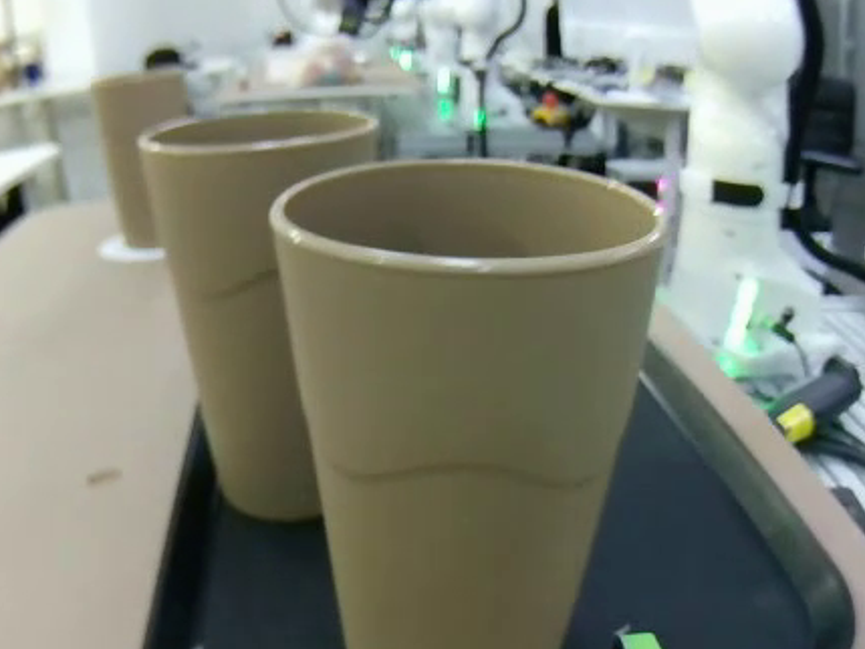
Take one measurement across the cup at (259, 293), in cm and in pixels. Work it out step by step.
Physical span ≈ 16.7 cm
Endpoints: (259, 113), (259, 516)
Apparent span = 516 - 113 = 403 px
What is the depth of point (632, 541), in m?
0.28
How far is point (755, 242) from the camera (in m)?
0.64
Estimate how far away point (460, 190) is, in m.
0.19
